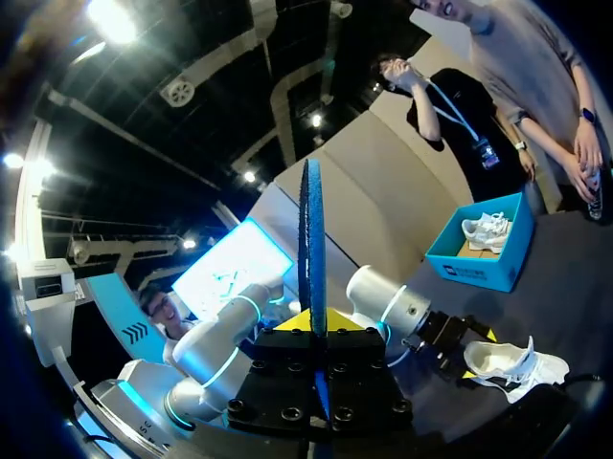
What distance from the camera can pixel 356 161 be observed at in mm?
2090

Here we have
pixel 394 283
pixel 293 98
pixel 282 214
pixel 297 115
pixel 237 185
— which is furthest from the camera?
pixel 237 185

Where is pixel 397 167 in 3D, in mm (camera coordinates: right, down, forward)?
(870, -767, 2090)

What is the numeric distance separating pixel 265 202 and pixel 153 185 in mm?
3828

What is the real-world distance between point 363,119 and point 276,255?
1.86 metres

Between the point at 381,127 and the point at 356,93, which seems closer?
the point at 381,127

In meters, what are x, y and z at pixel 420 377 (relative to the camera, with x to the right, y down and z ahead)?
(0.296, 0.423, 0.435)

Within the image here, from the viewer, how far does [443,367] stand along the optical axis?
0.30 metres

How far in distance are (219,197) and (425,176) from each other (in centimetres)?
558.4

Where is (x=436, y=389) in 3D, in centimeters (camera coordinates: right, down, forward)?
(30.9, 41.3, 35.1)

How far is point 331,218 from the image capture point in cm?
190.3

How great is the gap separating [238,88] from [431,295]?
15.192 feet

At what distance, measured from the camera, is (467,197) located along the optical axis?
1.97 metres

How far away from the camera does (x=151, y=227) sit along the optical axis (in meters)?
4.14

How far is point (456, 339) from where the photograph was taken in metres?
0.28

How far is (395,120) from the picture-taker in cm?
198.0

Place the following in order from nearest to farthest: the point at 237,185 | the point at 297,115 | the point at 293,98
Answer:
the point at 293,98, the point at 297,115, the point at 237,185

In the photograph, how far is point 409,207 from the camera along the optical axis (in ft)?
6.83

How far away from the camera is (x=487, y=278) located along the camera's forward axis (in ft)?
1.47

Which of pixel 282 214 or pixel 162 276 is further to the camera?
pixel 162 276

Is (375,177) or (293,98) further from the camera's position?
(293,98)

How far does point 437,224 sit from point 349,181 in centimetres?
115.8

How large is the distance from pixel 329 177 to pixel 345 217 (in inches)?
17.82
